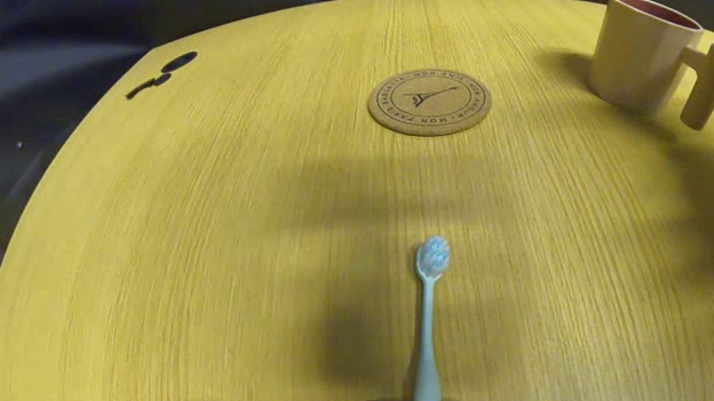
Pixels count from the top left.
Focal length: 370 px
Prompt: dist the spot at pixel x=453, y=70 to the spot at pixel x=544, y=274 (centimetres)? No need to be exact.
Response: approx 23 cm

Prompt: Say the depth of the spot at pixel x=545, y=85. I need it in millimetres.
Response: Around 273 mm.

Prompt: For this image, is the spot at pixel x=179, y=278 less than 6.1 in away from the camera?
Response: No.

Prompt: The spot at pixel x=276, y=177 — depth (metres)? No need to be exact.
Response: Around 0.24 m.

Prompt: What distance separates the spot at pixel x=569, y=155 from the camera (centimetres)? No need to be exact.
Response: 21 cm from the camera.

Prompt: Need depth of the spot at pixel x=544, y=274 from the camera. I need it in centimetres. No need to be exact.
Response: 16 cm, roughly.

